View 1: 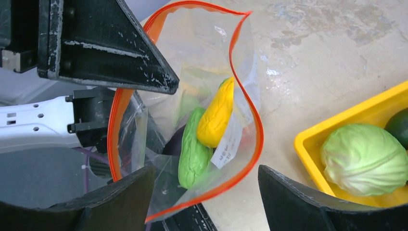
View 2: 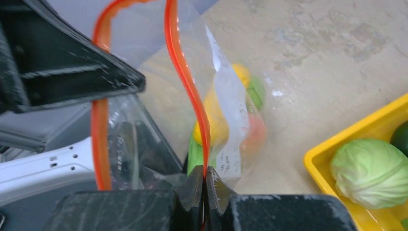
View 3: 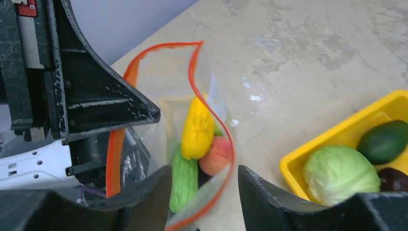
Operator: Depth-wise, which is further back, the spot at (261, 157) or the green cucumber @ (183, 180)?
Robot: spot at (261, 157)
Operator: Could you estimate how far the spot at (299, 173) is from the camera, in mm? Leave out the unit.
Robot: 362
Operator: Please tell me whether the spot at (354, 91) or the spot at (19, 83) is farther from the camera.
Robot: spot at (354, 91)
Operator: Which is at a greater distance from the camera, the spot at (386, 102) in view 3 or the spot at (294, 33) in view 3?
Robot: spot at (294, 33) in view 3
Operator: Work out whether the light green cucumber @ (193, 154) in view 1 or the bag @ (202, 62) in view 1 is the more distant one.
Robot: bag
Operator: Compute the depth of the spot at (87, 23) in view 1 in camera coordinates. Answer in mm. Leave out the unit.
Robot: 123
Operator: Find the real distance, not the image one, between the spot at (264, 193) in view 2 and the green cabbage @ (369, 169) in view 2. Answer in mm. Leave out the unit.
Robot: 168
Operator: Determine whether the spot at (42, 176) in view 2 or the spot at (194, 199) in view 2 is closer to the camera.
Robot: spot at (194, 199) in view 2
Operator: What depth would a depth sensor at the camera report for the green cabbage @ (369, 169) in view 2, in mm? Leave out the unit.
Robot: 272
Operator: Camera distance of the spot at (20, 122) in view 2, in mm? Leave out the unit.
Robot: 530
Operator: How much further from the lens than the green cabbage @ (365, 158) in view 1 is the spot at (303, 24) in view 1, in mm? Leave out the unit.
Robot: 173
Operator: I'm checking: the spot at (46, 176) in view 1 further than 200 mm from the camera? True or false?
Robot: True.
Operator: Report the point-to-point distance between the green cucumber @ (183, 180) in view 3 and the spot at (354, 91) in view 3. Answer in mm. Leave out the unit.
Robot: 375
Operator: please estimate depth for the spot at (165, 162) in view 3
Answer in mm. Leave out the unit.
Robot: 427
